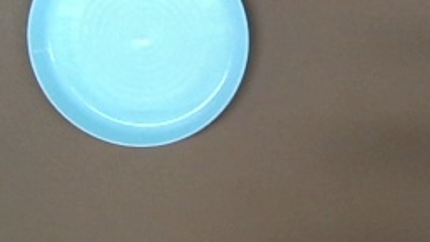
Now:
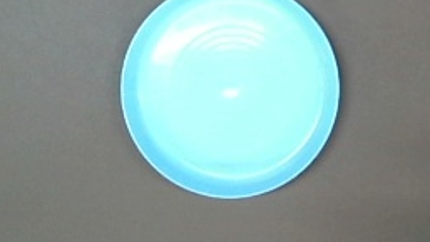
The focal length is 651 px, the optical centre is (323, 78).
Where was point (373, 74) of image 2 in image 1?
[284, 20]
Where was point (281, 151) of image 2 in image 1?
[195, 98]
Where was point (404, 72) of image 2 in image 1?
[313, 18]
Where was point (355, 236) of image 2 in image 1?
[270, 177]
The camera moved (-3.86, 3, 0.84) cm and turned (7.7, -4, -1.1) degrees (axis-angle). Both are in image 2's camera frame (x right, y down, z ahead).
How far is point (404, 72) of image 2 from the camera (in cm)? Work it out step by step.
In image 1: (313, 18)
Lens distortion: small
Corrected for the turn = (313, 18) rotated by (-7.7, 4, 1.1) degrees = (359, 106)
Parallax in x = 359 - 404 = -45 px
Pixels from centre = 359 - 323 = 36 px
Depth = (focal length * move right - pixels from centre * move ahead) / parallax = (651 * (-3.86) - 36 * 0.84) / (-45) = (-2512.86 - 30.24) / (-45) = -2543.1 / (-45) = 56.5 cm
